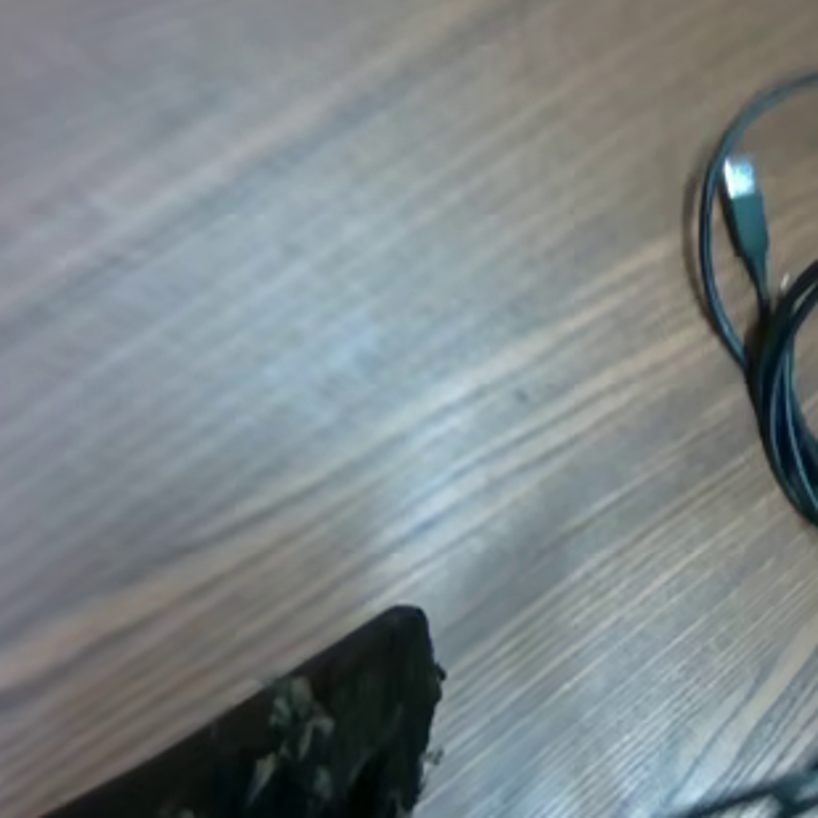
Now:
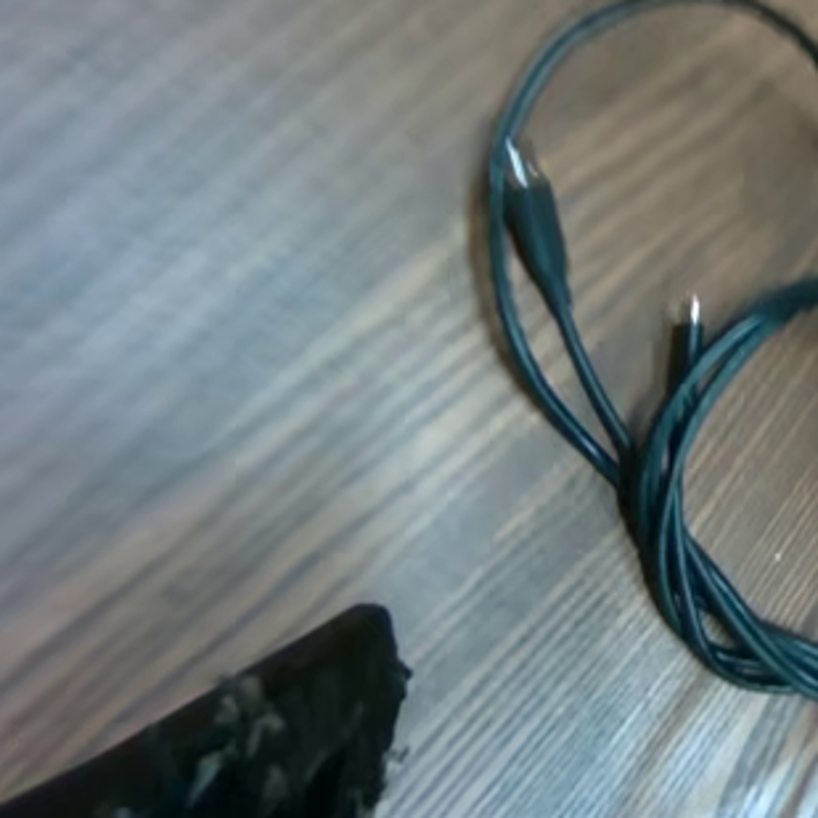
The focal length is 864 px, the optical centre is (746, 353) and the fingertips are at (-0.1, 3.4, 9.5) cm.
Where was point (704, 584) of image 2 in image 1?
[809, 452]
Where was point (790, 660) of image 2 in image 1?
out of view
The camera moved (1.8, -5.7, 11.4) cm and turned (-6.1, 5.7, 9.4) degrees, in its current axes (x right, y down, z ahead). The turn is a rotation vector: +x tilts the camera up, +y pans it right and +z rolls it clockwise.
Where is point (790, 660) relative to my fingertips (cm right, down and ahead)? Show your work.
Same point in image 1: out of view, so can't triangulate
Depth ≈ 26.8 cm
Right of the camera = (x - centre x) × depth / focal length = (790 - 746) × 26.8 / 864 = 1.4 cm
Down from the camera = (y - centre y) × depth / focal length = (660 - 353) × 26.8 / 864 = 9.5 cm
From the fingertips = (right, down, depth) - fingertips = (1.4, 9.5, 26.8) - (-0.1, 3.4, 9.5) = (1.5, 6.1, 17.3) cm
Between the fingers? no
